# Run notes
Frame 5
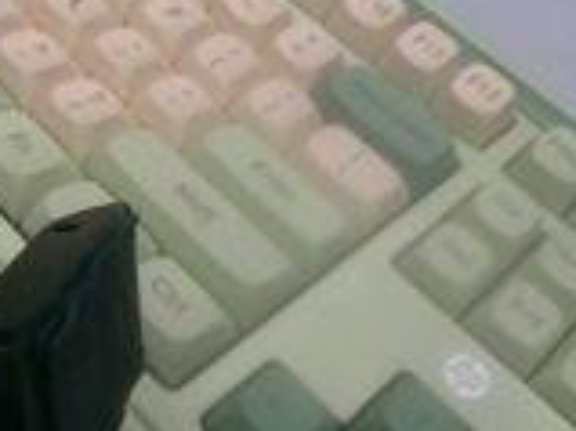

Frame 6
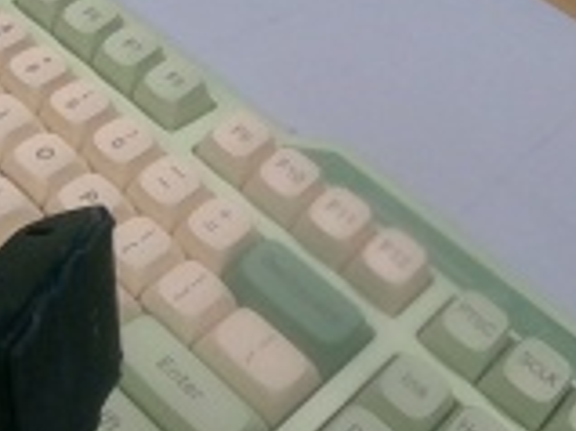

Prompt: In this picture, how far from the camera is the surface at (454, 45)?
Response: roughly 36.3 cm

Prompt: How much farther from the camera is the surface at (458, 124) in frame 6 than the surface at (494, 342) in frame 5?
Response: 15.7 cm

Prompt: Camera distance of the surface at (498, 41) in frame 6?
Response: roughly 37.6 cm

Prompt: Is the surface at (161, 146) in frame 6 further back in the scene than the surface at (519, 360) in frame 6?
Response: yes

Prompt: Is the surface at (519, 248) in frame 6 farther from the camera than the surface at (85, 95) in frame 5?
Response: yes

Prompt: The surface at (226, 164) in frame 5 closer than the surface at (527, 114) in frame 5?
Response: yes

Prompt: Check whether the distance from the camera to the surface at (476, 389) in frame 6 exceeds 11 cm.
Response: yes

